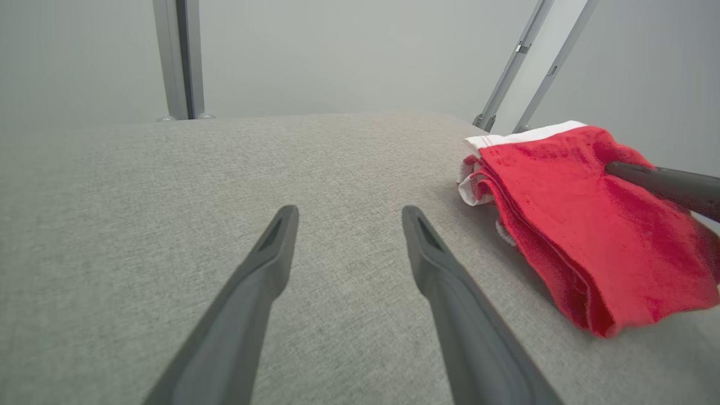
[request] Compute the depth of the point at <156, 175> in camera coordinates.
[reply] 18.1 centimetres, roughly.
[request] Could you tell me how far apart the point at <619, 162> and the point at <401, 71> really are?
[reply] 63.2 centimetres
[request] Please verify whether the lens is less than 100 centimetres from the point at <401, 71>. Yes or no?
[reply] Yes
